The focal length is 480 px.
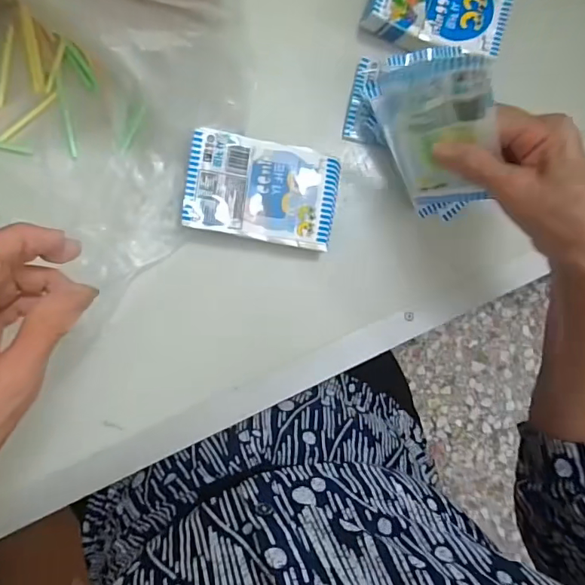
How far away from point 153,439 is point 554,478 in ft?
0.986

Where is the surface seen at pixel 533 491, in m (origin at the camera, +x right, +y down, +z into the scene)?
(0.188, 0.155, 0.372)

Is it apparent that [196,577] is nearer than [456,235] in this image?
Yes

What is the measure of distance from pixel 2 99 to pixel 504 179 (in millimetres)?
350

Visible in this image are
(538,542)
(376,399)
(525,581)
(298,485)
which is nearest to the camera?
(525,581)

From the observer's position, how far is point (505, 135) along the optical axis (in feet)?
0.976

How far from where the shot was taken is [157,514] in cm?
37.8

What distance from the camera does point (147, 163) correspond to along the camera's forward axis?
357mm

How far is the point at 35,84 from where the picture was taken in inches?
13.95

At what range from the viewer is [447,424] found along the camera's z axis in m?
1.052

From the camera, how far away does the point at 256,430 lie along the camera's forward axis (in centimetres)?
40.4

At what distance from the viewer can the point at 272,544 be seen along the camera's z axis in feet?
0.899

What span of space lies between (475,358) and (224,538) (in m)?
0.891

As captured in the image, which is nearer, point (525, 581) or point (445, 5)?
point (525, 581)

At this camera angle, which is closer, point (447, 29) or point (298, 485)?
point (298, 485)

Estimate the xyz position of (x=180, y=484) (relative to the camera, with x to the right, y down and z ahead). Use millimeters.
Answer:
(-90, 155, 385)

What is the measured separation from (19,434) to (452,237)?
0.354 metres

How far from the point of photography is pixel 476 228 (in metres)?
0.385

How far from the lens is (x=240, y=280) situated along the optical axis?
0.382m

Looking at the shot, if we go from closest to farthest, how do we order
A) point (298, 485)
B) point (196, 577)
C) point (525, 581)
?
point (525, 581)
point (196, 577)
point (298, 485)

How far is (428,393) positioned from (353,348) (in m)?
0.736

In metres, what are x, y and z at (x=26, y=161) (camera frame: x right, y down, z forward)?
(-0.195, -0.096, 0.349)

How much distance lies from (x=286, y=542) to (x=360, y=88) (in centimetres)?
32.6
